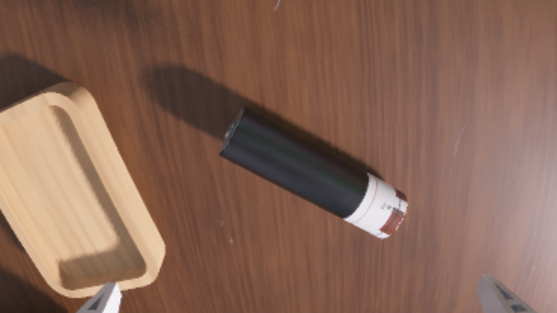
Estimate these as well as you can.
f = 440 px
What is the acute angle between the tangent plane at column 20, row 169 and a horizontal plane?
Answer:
0 degrees
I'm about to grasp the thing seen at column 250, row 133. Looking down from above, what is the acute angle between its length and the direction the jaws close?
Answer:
30 degrees
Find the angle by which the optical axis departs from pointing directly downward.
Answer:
25 degrees
